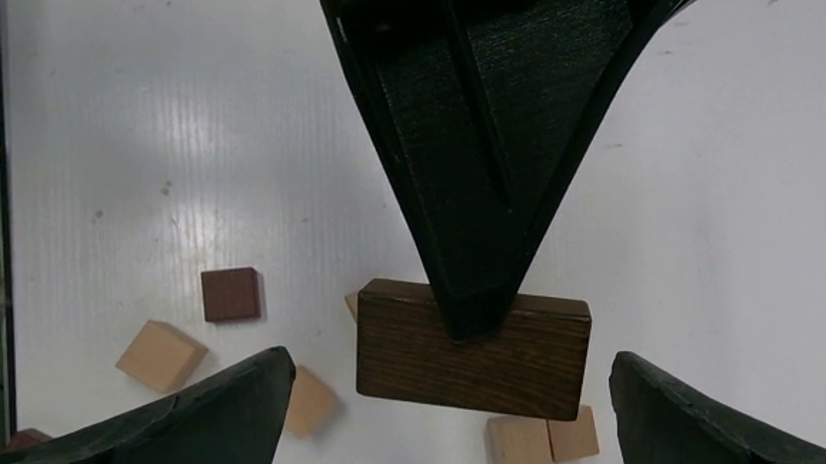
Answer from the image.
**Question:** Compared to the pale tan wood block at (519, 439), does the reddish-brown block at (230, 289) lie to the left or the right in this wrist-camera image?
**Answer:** left

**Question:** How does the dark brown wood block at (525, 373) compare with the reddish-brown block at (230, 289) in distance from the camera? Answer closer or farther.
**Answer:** closer

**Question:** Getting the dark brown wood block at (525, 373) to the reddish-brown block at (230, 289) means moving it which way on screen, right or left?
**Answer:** left

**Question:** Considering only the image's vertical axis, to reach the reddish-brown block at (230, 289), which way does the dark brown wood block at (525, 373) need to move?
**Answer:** up

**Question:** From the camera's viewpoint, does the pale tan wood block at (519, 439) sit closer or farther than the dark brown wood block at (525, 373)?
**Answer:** farther

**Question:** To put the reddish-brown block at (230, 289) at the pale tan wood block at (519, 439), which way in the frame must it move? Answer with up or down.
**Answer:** down

